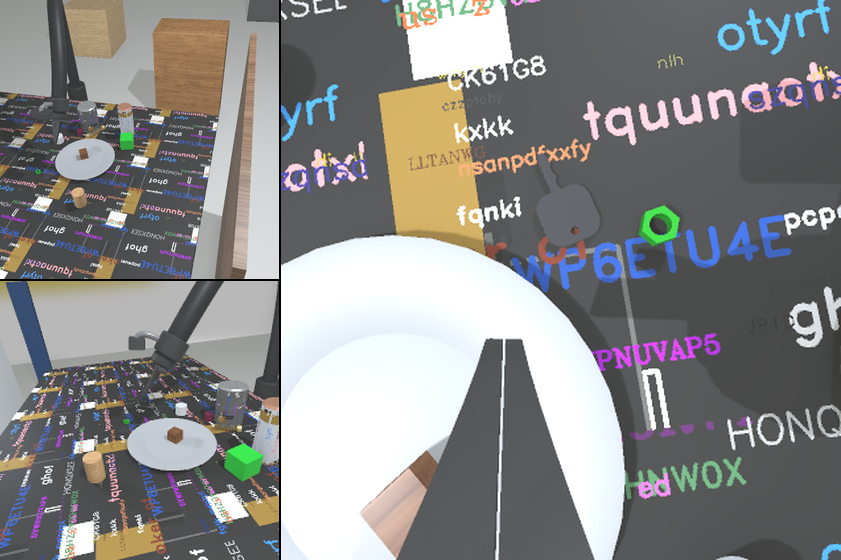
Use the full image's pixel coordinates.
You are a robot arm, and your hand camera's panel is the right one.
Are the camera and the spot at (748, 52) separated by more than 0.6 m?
no

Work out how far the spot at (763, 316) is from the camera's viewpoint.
0.224 m

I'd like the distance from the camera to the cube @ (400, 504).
0.178 m

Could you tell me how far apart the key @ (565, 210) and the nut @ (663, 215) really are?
0.047 m

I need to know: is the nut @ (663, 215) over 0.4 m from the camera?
no

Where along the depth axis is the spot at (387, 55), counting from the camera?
0.232 m

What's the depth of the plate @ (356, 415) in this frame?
0.208 m

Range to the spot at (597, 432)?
0.201 m

